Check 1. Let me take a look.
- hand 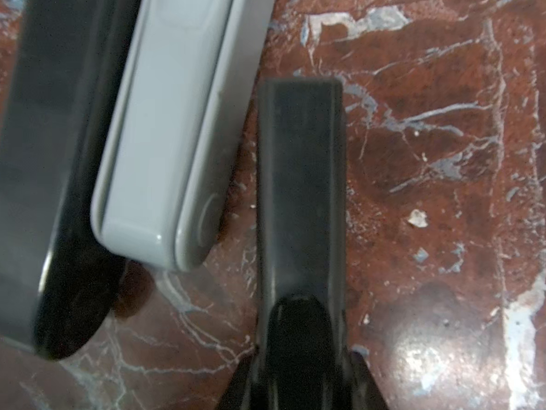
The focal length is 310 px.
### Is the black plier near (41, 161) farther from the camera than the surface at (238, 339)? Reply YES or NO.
NO

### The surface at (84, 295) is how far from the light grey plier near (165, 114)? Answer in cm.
5.7 cm

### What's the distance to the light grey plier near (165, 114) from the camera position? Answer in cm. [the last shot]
8.1 cm

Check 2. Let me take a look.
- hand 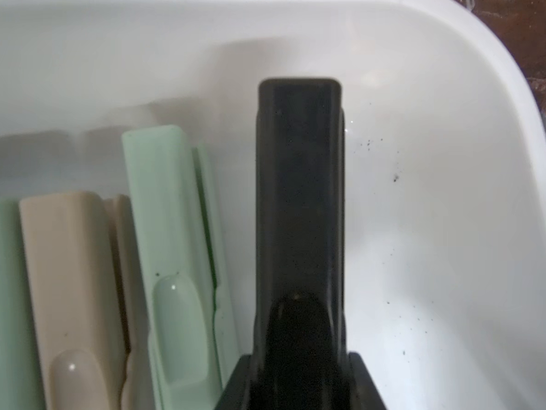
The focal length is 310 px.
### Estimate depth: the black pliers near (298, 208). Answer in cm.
7.4 cm

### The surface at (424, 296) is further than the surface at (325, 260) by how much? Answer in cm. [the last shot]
8.0 cm

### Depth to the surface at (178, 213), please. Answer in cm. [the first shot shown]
8.3 cm

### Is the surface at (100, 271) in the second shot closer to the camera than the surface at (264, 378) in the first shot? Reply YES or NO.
NO

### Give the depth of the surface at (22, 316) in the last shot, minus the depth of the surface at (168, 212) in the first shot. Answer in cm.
2.3 cm

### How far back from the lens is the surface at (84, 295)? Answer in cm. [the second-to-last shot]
9.8 cm

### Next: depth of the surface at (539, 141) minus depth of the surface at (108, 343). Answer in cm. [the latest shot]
-2.2 cm

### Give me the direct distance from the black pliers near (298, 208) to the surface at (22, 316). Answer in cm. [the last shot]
9.6 cm

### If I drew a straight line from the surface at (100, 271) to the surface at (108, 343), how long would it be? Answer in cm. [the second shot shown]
2.2 cm

